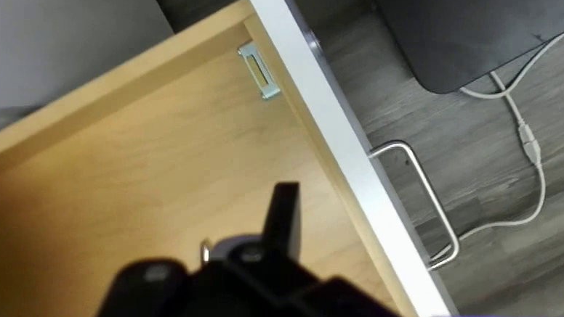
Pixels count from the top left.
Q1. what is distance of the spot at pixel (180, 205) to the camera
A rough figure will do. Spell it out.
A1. four hundred fifty-two millimetres

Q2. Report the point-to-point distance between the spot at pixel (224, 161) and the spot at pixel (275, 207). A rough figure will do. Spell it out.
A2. three hundred five millimetres

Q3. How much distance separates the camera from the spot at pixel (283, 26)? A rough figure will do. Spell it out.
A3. three hundred twenty-seven millimetres

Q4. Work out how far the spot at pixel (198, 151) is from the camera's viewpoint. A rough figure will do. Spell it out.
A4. four hundred forty-five millimetres

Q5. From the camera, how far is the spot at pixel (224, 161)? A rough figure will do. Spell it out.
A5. four hundred forty-three millimetres

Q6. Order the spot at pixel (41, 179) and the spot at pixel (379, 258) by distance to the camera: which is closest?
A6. the spot at pixel (379, 258)

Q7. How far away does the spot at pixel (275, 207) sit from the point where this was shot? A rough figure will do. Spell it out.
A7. one hundred forty-one millimetres

